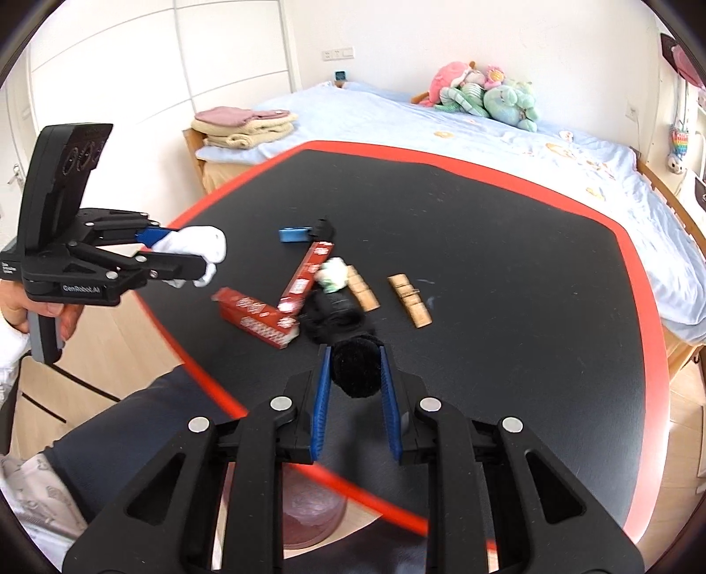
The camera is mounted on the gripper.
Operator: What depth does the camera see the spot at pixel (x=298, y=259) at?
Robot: The camera is 28.4 cm from the spot at pixel (x=298, y=259).
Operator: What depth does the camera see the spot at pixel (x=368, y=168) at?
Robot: The camera is 43.4 cm from the spot at pixel (x=368, y=168).
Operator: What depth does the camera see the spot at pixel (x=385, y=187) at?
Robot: The camera is 37.8 cm from the spot at pixel (x=385, y=187).
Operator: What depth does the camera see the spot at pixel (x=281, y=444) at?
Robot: The camera is 6.6 cm from the spot at pixel (x=281, y=444).
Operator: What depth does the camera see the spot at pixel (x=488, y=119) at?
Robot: The camera is 96.2 cm from the spot at pixel (x=488, y=119).
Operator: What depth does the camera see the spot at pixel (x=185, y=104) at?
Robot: The camera is 104.2 cm from the spot at pixel (x=185, y=104).
